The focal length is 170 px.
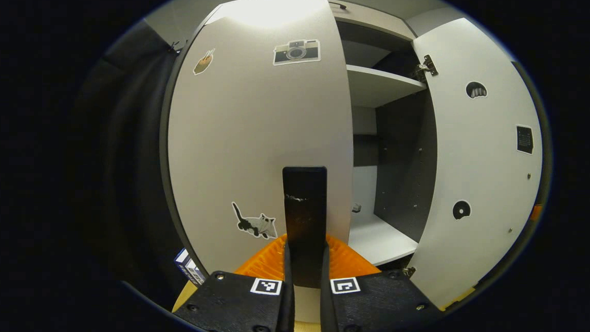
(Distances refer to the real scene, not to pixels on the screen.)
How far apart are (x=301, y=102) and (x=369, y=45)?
386mm

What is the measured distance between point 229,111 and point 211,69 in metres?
0.09

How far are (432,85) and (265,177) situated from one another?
38.7 centimetres

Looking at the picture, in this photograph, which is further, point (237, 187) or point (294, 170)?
point (237, 187)

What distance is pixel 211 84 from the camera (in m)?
0.17

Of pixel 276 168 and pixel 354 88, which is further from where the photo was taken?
pixel 354 88

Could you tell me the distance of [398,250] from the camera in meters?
0.30

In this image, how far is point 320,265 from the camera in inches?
4.32

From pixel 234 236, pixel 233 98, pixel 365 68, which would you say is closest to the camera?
pixel 233 98

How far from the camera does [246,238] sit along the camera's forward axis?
18.8 cm

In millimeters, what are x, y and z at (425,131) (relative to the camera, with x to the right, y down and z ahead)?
(295, -88, 281)

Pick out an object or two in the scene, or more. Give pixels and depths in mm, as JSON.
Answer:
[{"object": "hinge", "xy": [424, 67], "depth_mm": 210}, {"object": "handle", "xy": [305, 217], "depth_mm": 107}]

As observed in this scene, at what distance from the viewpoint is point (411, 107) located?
1.035 feet

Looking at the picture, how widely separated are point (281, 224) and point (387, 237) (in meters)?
0.37

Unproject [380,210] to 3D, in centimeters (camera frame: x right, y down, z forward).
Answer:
(28.9, 17.5, 48.9)

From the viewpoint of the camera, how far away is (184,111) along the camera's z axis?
183 millimetres

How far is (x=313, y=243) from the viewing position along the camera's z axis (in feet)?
0.36

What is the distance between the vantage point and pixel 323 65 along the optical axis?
0.478 feet
